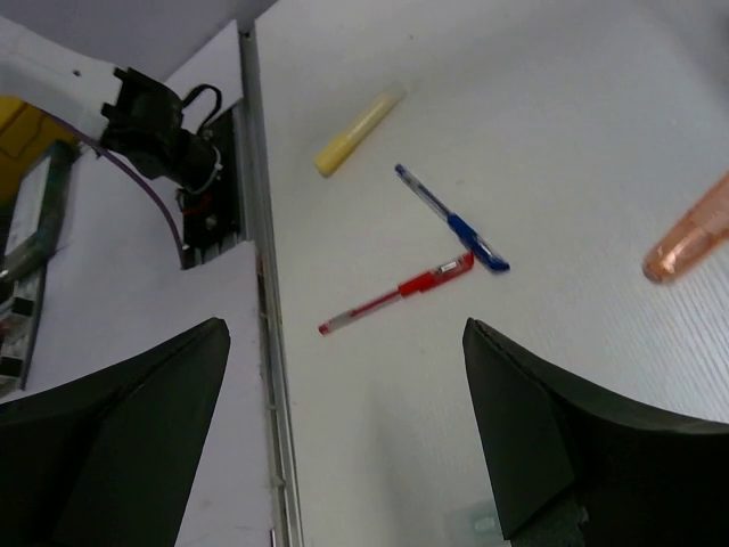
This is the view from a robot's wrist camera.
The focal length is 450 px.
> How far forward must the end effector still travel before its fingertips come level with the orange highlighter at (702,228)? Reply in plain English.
The forward offset of the orange highlighter at (702,228) from the gripper's fingertips along the gripper's axis is 10.6 cm.
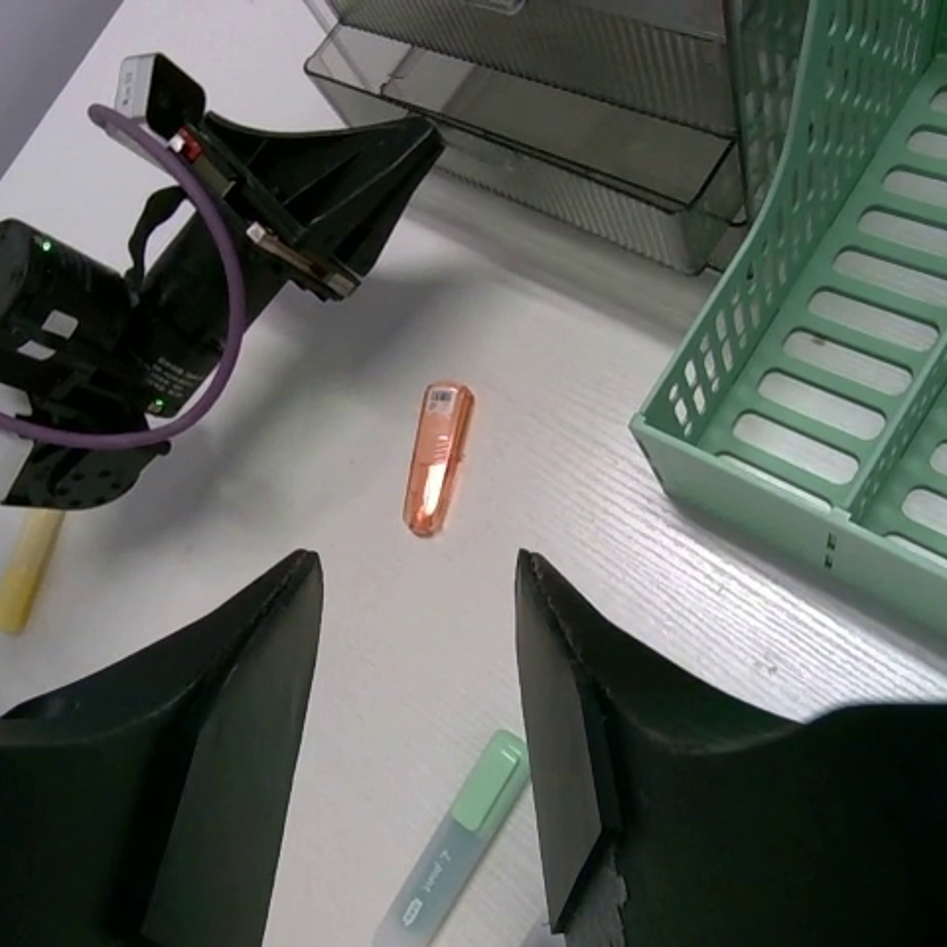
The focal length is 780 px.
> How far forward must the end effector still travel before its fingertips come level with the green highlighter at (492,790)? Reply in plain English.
The forward offset of the green highlighter at (492,790) from the gripper's fingertips along the gripper's axis is 3.3 cm.
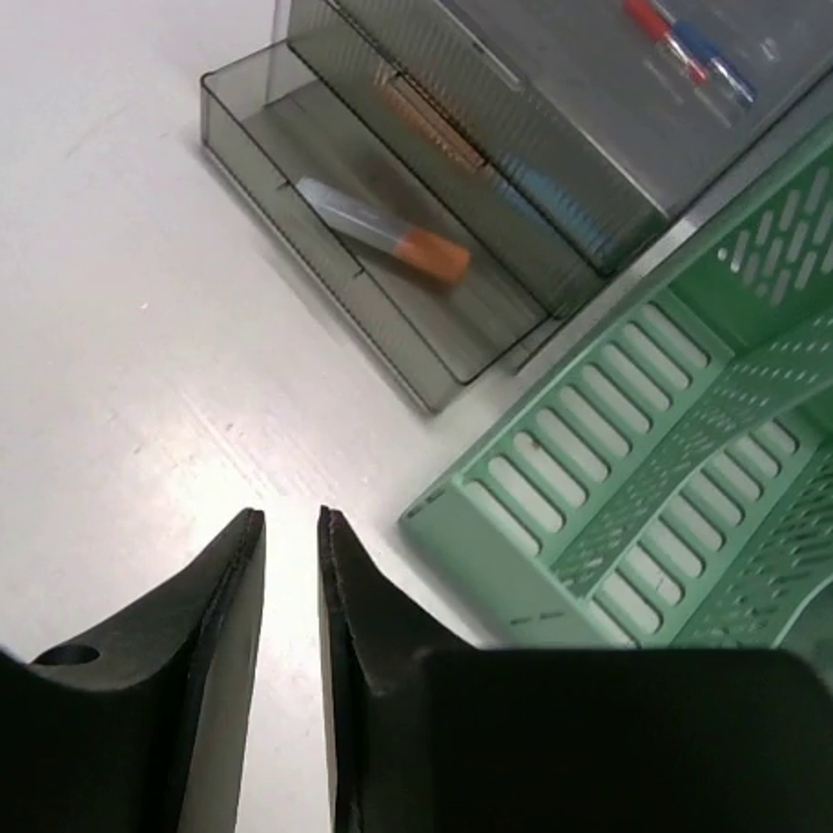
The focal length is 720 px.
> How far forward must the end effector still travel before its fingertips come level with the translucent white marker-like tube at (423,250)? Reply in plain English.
The forward offset of the translucent white marker-like tube at (423,250) from the gripper's fingertips along the gripper's axis is 29.2 cm.
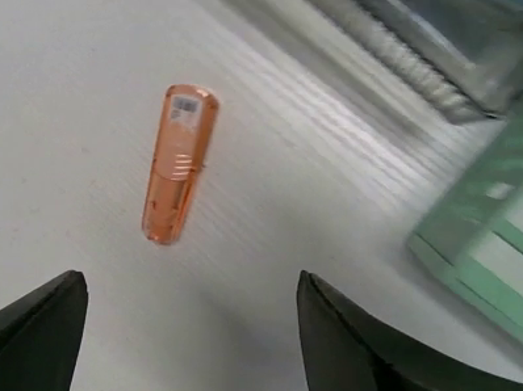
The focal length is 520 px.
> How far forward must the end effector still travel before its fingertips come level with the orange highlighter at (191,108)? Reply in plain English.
The forward offset of the orange highlighter at (191,108) from the gripper's fingertips along the gripper's axis is 13.3 cm.
